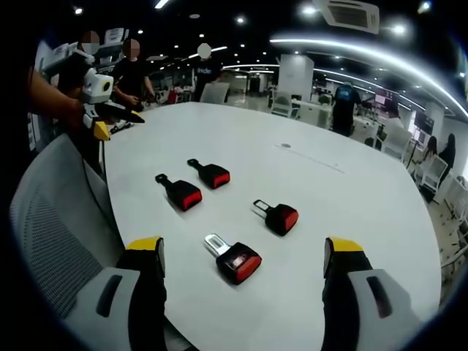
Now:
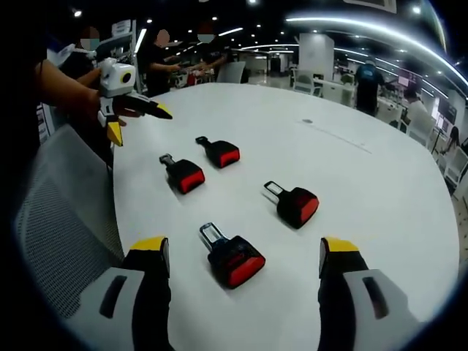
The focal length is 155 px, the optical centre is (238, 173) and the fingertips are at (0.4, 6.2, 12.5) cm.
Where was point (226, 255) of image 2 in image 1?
[231, 257]
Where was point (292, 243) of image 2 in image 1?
[279, 247]
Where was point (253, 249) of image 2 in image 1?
[252, 251]
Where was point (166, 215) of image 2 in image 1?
[171, 228]
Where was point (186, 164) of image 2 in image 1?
[185, 184]
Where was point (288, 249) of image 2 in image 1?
[277, 251]
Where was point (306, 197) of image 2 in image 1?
[288, 211]
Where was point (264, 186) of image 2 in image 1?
[253, 204]
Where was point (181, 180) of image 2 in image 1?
[183, 199]
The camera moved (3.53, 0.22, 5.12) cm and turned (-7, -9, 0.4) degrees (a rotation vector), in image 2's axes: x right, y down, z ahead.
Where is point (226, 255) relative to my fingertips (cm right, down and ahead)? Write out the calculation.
In image 1: (231, 257)
Lens distortion: large, but it mostly cancels out here
With the camera's turn undone = (231, 257) rotated by (7, 9, -0.4) degrees = (256, 234)
Shift in x = 256 − 226 = 30 px
Pixels from centre = 256 − 238 = 18 px
Depth = (focal length × move right − pixels from centre × move ahead) / shift = (155 × 3.53 − 18 × 5.12) / 30 = (547.15 − 92.16) / 30 = 454.99 / 30 = 15.2 cm
Right of the camera ≈ -1.3 cm
Down from the camera ≈ 9.0 cm
From the fingertips = (right, down, depth) − fingertips = (-1.3, 9.0, 15.2) − (0.4, 6.2, 12.5) = (-1.7, 2.8, 2.7) cm
Between the fingers? no
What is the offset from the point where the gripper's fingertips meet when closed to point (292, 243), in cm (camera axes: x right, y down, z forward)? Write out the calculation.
In image 1: (279, 247)
Lens distortion: too large to triangulate
Estimated depth ≈ 18.0 cm
Right of the camera ≈ 7.0 cm
Down from the camera ≈ 9.2 cm
From the fingertips = (right, down, depth) − fingertips = (7.0, 9.2, 18.0) − (0.4, 6.2, 12.5) = (6.6, 3.0, 5.5) cm
Between the fingers? no
